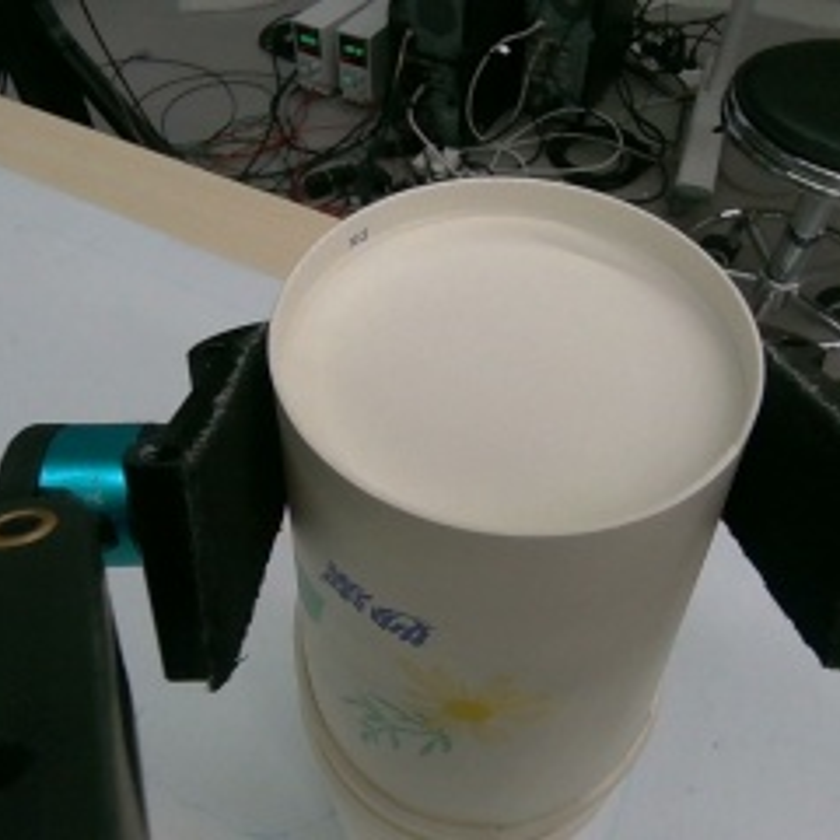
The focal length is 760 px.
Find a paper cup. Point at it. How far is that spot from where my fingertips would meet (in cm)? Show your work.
Where the fingertips would meet: pixel (497, 463), depth ≈ 11.2 cm
Paper cup: pixel (516, 351), depth ≈ 9.5 cm
Forward = object depth - fingertip depth = 9.5 - 11.2 = -1.7 cm
Right of the fingertips ≈ 0.1 cm
Down from the fingertips ≈ -1.5 cm
Total distance = √(forward² + right² + down²) = √((-1.7)² + 0.1² + (-1.5)²) = 2.3 cm
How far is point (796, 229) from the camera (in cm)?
109.2
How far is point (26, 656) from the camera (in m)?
0.055
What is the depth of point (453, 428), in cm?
8.7
